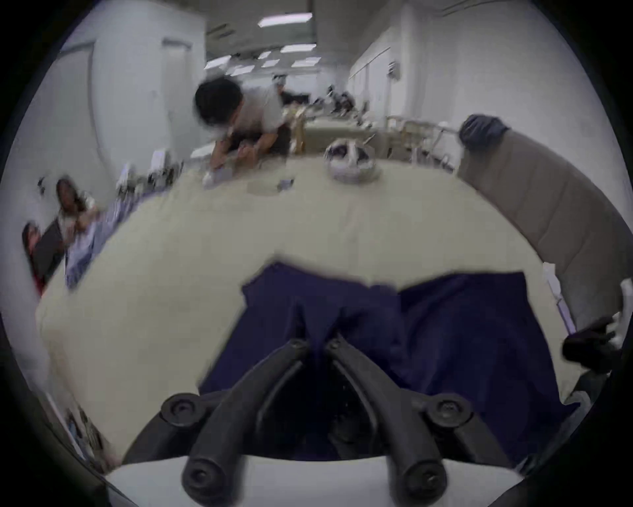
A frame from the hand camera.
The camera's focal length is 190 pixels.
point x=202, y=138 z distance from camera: 2507 mm
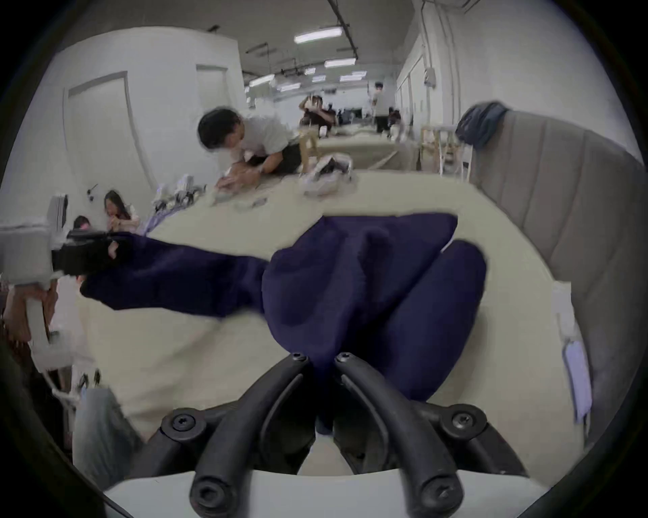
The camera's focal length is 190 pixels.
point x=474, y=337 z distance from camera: 210 mm
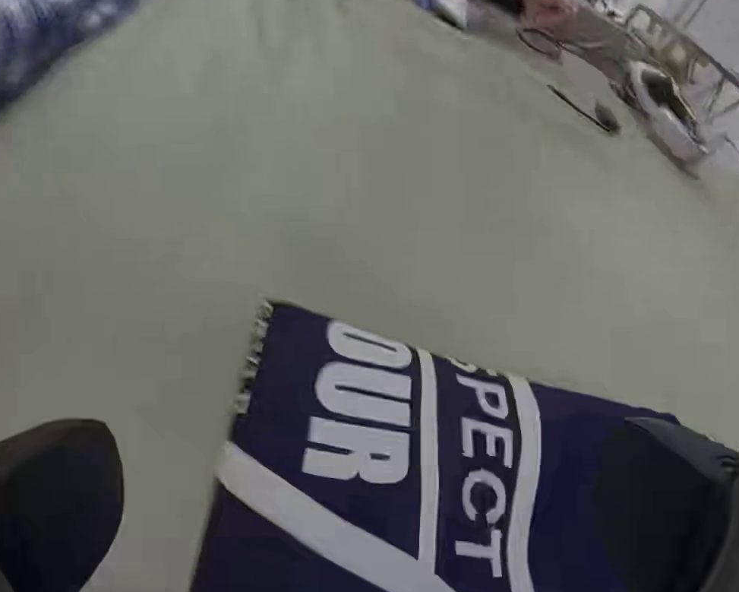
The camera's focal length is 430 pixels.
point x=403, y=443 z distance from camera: 208 mm
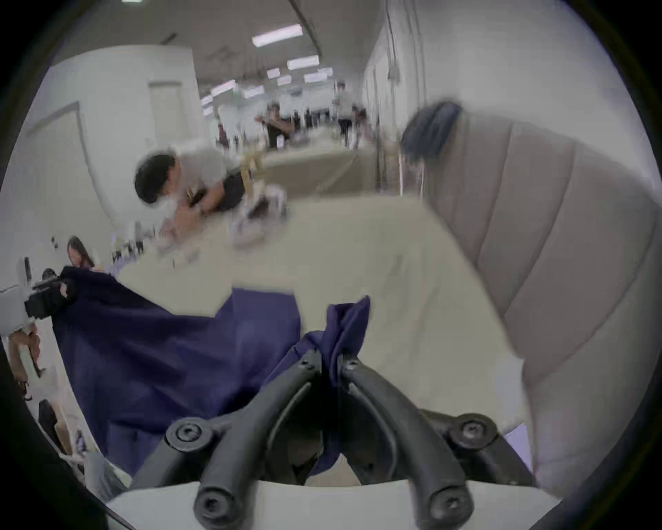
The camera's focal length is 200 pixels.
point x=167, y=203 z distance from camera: 809 mm
